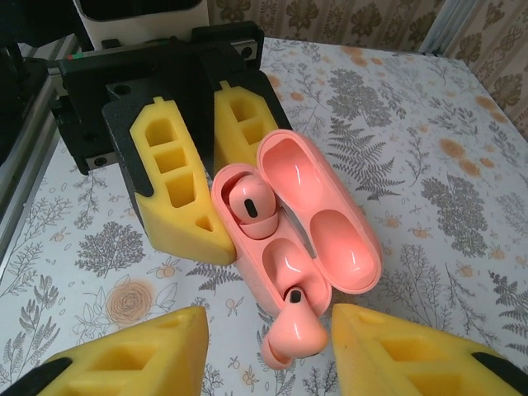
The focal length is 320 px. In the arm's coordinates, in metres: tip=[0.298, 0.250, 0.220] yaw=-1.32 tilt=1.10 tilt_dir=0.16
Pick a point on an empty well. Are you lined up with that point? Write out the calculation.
Empty well: at (280, 260)
Going straight down, the gripper lands at: (269, 321)
Offset right in the image: about 0.004 m
Offset up in the image: about 0.019 m
Image right, in the arm's axes = (cos(yaw), sin(yaw)) = (cos(-1.32), sin(-1.32)) = (0.248, -0.969)
Image up, in the arm's axes = (-sin(yaw), cos(yaw)) = (0.969, 0.248)
Move = offset right * image right + offset up * image up = 0.004 * (0.248, -0.969) + 0.019 * (0.969, 0.248) = (0.019, 0.001) m
Target = tip + move = (0.298, 0.250) + (0.019, 0.001) = (0.317, 0.251) m
Distance to move = sqrt(0.019^2 + 0.001^2) = 0.019 m
Lined up (within 0.02 m)? 0.019 < 0.02, so yes
